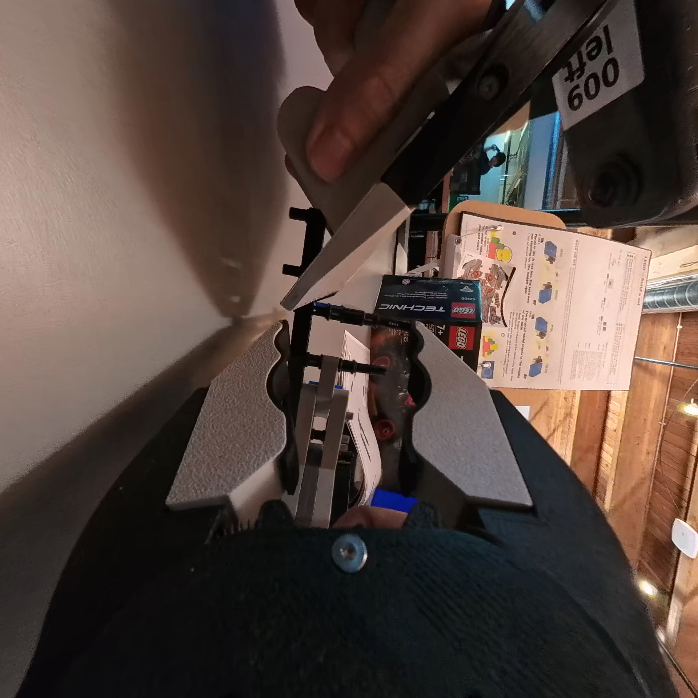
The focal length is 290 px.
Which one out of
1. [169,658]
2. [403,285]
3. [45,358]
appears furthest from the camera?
[403,285]

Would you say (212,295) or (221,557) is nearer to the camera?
(221,557)

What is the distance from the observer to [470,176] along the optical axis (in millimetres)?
2023

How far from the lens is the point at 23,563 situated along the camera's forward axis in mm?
71

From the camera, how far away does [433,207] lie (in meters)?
1.790

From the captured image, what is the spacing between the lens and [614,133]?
0.397 feet

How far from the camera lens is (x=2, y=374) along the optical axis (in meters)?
0.065

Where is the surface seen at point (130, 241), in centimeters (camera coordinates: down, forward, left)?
(-3.2, 8.9, 6.6)

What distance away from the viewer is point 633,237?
3.539 meters

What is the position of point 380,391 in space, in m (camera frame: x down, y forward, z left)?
(0.061, 0.417, -0.045)

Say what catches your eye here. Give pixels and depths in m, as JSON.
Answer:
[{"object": "dark set box", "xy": [426, 313], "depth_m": 0.387}, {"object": "axle", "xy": [351, 315], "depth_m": 0.137}, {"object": "board", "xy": [548, 302], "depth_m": 0.521}]

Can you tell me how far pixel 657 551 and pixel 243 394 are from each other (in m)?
5.519

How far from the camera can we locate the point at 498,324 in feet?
1.604

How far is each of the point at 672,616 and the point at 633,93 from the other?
184.95 inches

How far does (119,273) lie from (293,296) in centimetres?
5.8

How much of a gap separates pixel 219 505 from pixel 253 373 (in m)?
0.043

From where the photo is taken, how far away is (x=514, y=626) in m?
0.042

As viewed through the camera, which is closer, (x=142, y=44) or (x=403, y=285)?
(x=142, y=44)
